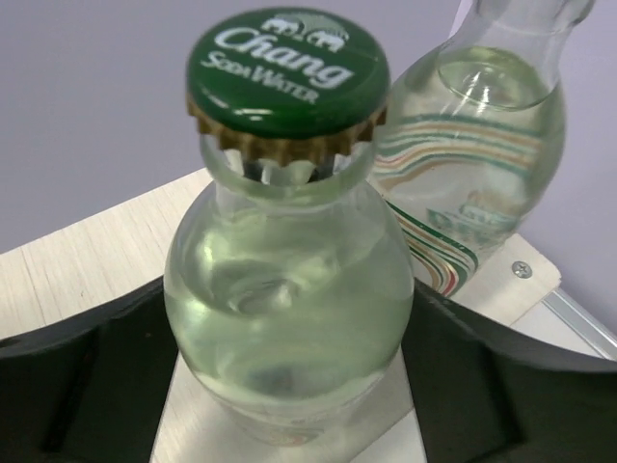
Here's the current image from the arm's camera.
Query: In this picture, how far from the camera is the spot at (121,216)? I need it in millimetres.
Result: 236
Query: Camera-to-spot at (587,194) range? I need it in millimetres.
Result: 548
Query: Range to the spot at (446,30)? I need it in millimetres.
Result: 597
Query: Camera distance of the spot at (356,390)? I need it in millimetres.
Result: 105
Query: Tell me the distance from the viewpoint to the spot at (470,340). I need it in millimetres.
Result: 82
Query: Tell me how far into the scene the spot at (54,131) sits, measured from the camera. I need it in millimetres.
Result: 361
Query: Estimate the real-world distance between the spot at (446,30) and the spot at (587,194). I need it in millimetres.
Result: 331
